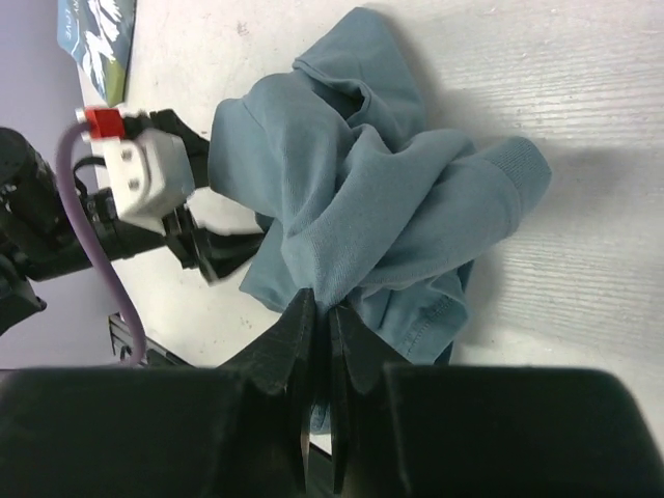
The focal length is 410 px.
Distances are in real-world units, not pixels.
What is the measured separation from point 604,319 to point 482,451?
0.253 metres

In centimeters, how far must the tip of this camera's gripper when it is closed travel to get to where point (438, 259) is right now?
5.0

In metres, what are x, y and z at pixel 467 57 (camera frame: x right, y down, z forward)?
(0.087, -0.121, 0.257)

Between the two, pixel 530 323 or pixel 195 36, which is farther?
pixel 195 36

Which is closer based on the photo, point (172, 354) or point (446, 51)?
point (446, 51)

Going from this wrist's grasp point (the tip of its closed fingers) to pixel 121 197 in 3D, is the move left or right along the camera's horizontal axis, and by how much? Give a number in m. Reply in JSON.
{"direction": "left", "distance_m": 0.122}

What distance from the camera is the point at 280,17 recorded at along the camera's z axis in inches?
14.16

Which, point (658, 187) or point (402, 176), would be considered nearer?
point (402, 176)

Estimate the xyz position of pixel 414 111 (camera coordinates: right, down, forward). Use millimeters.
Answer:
(55, -89, 266)

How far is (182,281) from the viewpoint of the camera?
59.8cm

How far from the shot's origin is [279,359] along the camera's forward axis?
0.083 meters

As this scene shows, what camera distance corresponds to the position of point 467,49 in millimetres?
256

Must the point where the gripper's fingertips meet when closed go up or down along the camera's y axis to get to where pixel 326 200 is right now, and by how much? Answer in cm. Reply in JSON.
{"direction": "up", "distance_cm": 3.7}

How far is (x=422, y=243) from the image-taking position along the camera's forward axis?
160mm

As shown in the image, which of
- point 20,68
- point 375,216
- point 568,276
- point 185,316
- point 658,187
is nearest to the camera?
point 375,216

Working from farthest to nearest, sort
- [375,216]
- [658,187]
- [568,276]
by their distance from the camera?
[568,276], [658,187], [375,216]

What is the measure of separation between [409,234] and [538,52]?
0.154m

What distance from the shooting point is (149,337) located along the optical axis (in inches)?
28.95

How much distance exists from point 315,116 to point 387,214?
0.204ft

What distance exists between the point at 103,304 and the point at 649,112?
0.929m

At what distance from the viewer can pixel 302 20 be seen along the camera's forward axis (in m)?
0.343

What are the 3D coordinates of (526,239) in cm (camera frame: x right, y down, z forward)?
(12.3, -0.5, 25.5)

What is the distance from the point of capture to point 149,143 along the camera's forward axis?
0.775 ft

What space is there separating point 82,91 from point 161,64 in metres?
0.306

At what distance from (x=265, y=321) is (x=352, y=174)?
0.345 meters

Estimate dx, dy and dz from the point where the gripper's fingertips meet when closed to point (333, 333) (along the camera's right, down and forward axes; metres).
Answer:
(0.004, 0.002, -0.049)

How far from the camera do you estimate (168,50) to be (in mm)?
497
